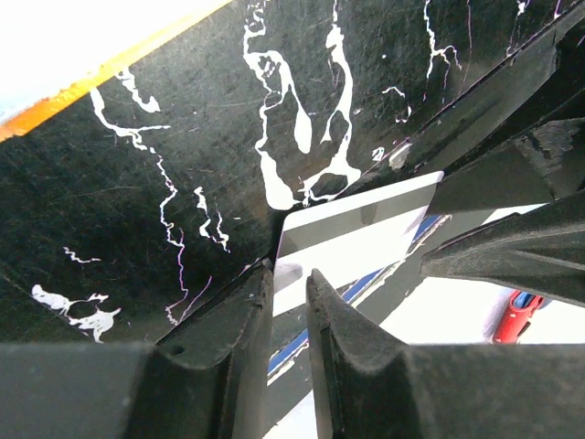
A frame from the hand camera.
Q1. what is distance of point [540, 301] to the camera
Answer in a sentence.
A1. It's about 52.1 cm away.

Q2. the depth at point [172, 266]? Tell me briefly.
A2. Approximately 11.3 cm.

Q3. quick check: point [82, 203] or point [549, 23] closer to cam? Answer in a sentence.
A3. Pretty sure it's point [82, 203].

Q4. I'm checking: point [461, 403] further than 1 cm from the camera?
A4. Yes

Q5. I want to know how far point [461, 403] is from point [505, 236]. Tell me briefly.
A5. Straight line: 13.1 cm.

